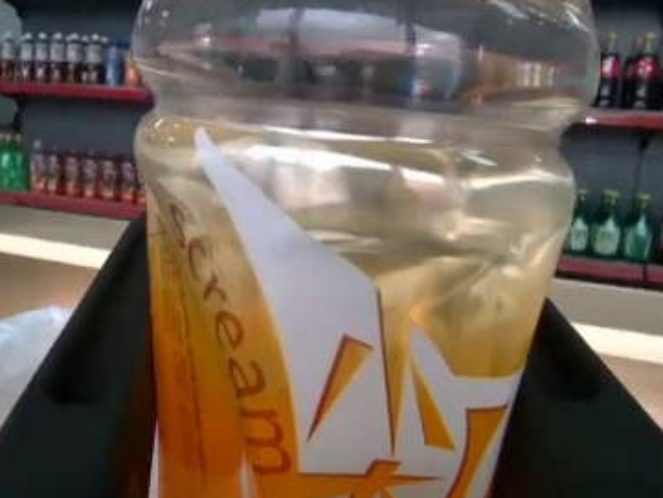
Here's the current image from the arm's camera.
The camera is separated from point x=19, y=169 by 1.9 metres.
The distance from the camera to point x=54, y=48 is 1.9 metres.
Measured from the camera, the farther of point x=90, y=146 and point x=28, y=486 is point x=90, y=146.
